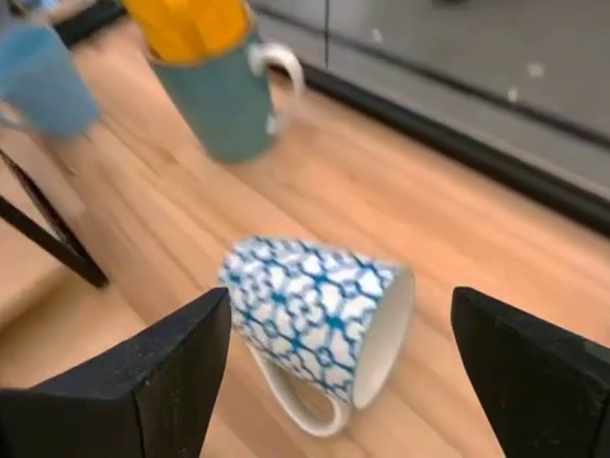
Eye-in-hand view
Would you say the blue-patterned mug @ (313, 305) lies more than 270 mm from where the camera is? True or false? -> False.
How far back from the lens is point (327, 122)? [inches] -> 16.2 in.
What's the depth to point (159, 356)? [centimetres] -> 7.0 cm.
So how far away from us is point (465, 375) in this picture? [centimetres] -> 25.8 cm.
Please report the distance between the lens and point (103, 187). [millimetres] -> 414 mm.
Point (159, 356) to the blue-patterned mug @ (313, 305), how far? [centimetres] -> 13.9 cm.
